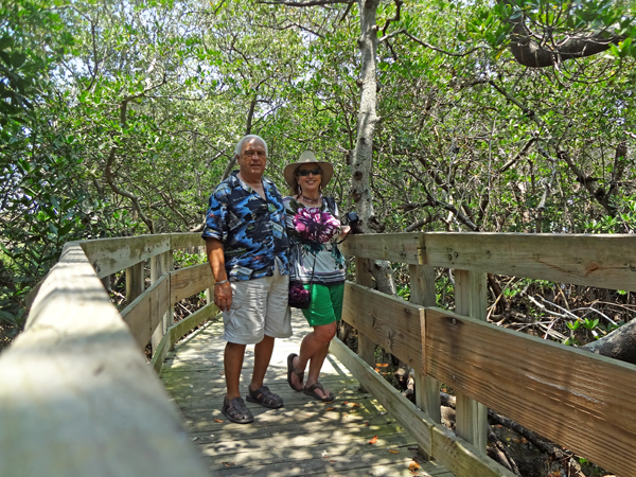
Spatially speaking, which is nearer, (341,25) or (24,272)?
(24,272)

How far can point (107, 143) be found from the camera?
266 inches

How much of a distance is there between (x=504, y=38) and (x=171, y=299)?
11.9ft

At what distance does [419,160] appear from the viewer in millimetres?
7215

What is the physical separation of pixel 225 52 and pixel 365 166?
27.1 feet

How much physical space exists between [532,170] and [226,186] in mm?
5131

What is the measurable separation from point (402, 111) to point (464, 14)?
5.94 feet

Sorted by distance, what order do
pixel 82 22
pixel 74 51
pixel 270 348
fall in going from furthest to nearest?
pixel 82 22 > pixel 74 51 > pixel 270 348

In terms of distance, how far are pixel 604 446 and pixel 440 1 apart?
20.0 ft

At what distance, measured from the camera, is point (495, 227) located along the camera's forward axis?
7.32m

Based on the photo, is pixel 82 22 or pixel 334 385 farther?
pixel 82 22

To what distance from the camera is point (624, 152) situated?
6.25 metres

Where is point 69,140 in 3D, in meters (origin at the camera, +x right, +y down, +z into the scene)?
(-2.78, -1.10, 5.41)

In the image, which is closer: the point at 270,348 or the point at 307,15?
the point at 270,348

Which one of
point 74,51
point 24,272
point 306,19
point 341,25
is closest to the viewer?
point 24,272

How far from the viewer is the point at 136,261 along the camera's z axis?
111 inches

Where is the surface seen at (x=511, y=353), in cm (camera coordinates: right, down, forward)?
(78, 46, 193)

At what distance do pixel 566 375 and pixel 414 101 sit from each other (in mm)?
5781

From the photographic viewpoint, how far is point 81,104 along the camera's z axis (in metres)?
7.02

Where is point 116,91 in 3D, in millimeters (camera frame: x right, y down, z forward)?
(-3088, -2245, 7379)

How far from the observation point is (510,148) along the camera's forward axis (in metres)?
6.61

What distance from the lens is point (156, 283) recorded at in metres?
3.41

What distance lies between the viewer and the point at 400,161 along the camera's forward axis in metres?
7.43
